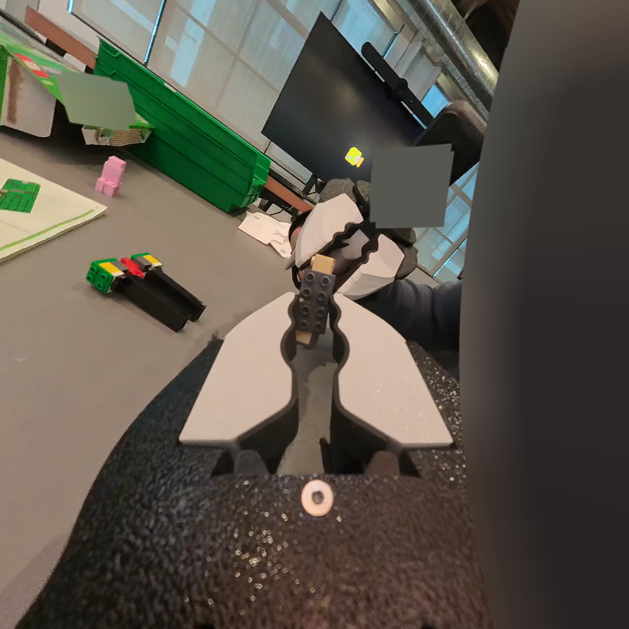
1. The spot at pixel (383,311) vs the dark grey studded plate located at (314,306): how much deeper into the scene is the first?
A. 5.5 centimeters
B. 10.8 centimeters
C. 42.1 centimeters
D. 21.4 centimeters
D. 21.4 centimeters
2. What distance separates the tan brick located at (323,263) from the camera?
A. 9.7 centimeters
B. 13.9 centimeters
B. 13.9 centimeters
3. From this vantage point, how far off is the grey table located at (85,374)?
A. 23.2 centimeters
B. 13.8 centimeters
B. 13.8 centimeters
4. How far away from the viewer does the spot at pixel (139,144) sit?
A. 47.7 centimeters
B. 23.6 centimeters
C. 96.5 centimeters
A. 47.7 centimeters
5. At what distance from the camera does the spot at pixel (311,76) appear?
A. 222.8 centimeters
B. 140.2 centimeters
A. 222.8 centimeters
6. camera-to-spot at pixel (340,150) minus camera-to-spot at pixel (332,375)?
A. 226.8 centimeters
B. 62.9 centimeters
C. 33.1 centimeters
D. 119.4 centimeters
A. 226.8 centimeters
